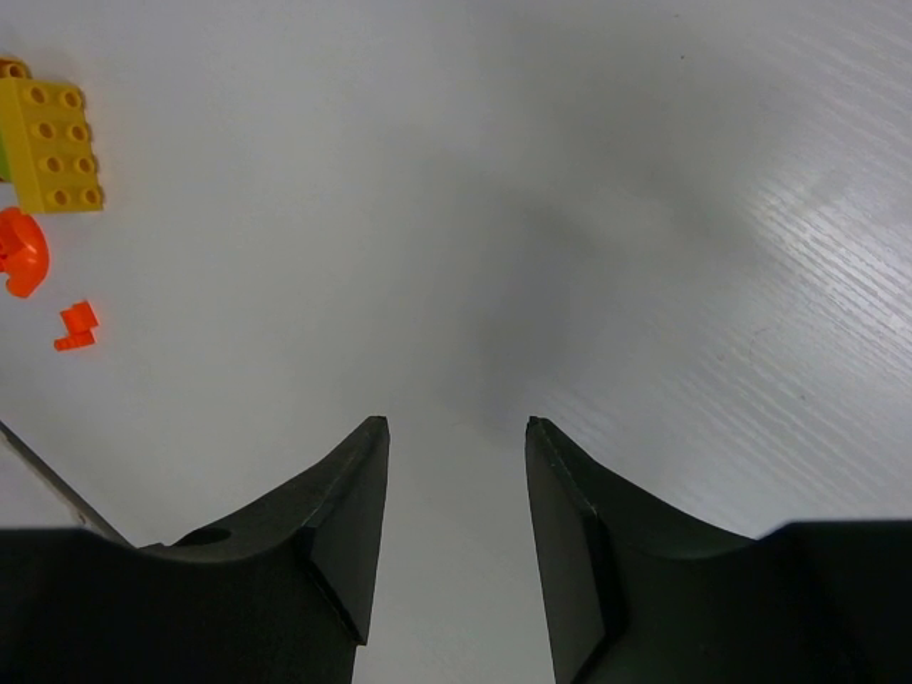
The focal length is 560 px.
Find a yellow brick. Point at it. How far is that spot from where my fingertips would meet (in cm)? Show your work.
Where the fingertips would meet: at (455, 430), depth: about 14.9 cm
Yellow brick: at (46, 131), depth: about 27.7 cm
Ahead = object depth - fingertip depth = 27.7 - 14.9 = 12.8 cm
Right of the fingertips: about -20.7 cm
Down from the fingertips: about -13.0 cm
Distance = sqrt(ahead^2 + right^2 + down^2) = sqrt(12.8^2 + (-20.7)^2 + (-13.0)^2) = 27.6 cm
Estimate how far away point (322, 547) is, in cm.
7.9
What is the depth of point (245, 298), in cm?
28.3
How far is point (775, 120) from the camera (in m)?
0.178
